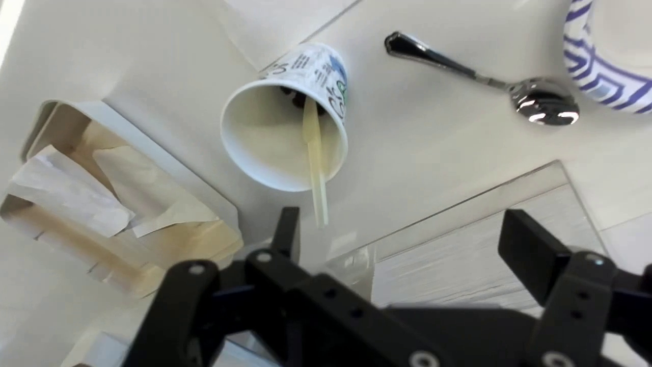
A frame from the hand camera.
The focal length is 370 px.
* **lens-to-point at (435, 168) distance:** 38.3 cm.
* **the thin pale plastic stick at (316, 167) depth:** 26.1 cm.
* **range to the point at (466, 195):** 39.7 cm.
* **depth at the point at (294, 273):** 10.6 cm.
